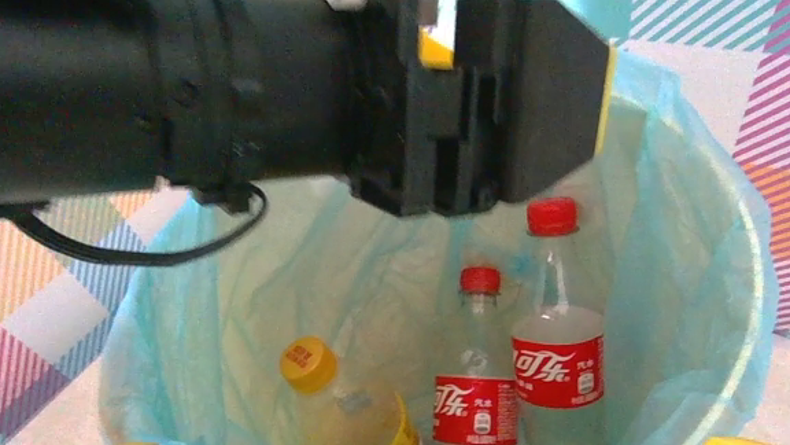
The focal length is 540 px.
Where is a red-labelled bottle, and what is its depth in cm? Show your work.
Position in the image: (557, 338)
Edge pixels: (513, 353), (603, 351)
Size in pixels = √((603 − 513)² + (353 − 351)²) = 90 px
Real size ≈ 5.5 cm
Distance from the camera = focal length × real size / size in pixels = 540 × 5.5 / 90 = 33.0 cm
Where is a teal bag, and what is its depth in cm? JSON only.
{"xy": [672, 236], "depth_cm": 24.5}
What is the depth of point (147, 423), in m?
0.189
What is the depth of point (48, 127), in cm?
11.6
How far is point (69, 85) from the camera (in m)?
0.115
